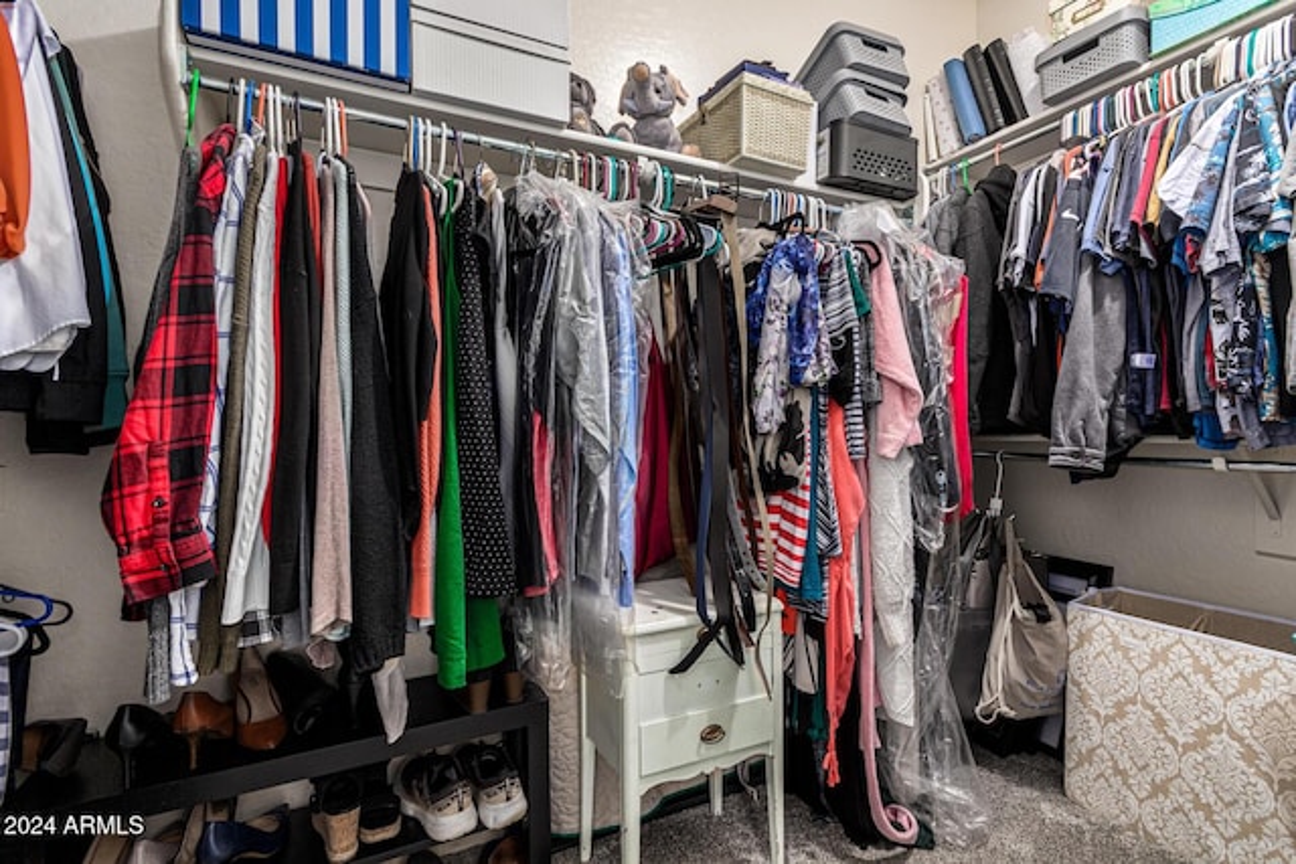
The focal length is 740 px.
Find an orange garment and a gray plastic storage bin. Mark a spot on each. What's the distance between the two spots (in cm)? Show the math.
Orange garment: at (430, 450), depth ≈ 116.6 cm
Gray plastic storage bin: at (855, 57), depth ≈ 190.3 cm
Gap across the image ≈ 132.4 cm
Depth gap = 190.3 − 116.6 = 73.7 cm
Distance = √(gap across the image² + depth gap²) = √(132.4² + 73.7²) = 151.5 cm
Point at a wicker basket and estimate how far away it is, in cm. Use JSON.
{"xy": [754, 126], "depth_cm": 170.2}
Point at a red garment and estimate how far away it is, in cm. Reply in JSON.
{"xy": [173, 415], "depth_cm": 102.2}
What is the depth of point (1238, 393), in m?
1.45
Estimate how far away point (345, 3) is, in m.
1.33
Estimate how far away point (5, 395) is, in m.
1.11
